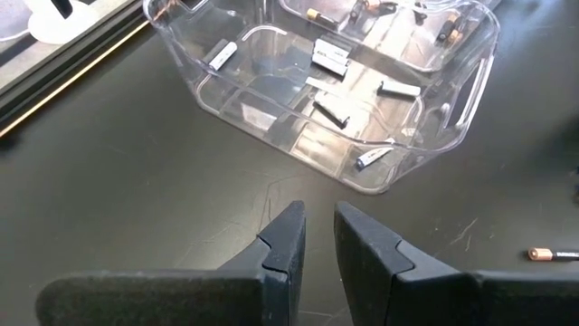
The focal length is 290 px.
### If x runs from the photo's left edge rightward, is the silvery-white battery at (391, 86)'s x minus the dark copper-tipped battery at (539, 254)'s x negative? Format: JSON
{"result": "yes"}

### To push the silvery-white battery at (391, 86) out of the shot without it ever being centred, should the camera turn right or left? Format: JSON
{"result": "left"}

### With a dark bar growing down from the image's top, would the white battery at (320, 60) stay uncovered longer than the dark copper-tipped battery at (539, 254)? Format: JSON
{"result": "no"}

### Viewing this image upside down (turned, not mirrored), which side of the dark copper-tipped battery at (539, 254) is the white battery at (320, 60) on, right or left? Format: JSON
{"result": "right"}

